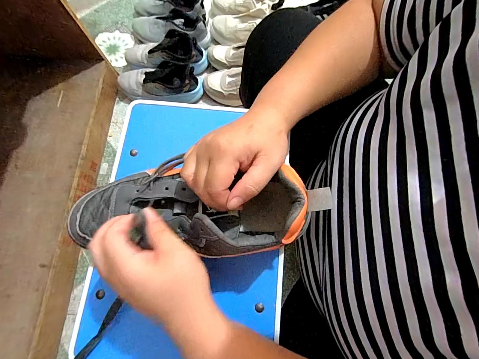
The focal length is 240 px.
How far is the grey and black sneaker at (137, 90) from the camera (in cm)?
81.1
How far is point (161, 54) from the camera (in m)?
0.782
